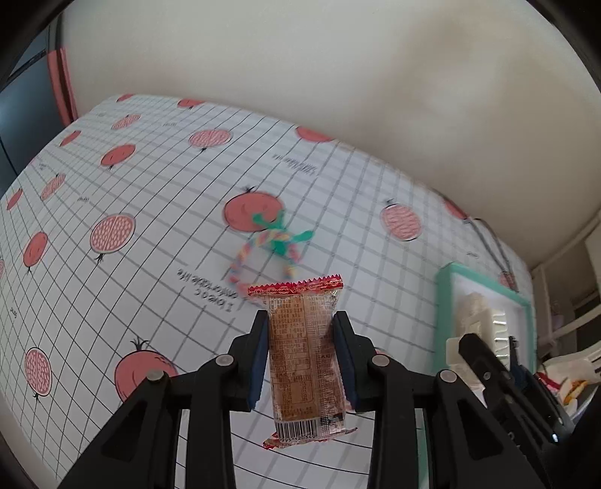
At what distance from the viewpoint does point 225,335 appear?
19.0cm

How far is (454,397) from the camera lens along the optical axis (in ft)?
0.174

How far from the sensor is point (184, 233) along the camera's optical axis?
23.1 cm

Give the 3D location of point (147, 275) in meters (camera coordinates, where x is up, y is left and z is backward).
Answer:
(-0.017, 0.156, -0.200)

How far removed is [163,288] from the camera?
0.648ft

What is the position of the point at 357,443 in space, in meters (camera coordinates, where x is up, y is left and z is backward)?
(-0.170, -0.053, -0.157)

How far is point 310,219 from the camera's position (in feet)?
0.886

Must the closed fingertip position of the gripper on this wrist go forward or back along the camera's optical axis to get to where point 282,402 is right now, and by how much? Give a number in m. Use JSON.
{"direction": "back", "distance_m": 0.033}

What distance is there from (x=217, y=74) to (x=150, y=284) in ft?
1.608

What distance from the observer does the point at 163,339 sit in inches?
6.87

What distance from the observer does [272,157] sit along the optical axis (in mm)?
317

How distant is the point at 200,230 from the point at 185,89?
1.622 ft

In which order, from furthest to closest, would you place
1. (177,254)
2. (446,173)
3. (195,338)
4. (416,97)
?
1. (446,173)
2. (416,97)
3. (177,254)
4. (195,338)

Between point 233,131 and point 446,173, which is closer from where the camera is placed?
point 233,131

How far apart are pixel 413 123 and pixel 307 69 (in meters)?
0.225

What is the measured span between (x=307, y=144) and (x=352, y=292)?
0.254 meters

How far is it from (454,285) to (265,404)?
0.882 ft

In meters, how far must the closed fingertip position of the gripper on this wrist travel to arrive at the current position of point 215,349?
0.099

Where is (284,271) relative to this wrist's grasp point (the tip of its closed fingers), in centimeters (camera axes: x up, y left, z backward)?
(2.2, 1.5, -10.0)

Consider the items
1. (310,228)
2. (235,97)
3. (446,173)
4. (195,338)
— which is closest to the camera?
(195,338)

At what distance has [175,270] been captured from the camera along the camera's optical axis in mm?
209

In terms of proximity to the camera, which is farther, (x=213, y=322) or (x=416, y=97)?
(x=416, y=97)

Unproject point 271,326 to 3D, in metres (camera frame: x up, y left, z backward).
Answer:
(-0.034, 0.014, -0.114)

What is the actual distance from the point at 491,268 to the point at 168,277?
1.556ft

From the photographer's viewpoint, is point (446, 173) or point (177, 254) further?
point (446, 173)

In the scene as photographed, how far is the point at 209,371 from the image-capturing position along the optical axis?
0.071 meters

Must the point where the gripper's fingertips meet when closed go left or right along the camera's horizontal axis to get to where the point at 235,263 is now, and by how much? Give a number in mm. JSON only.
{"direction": "left", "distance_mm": 61}
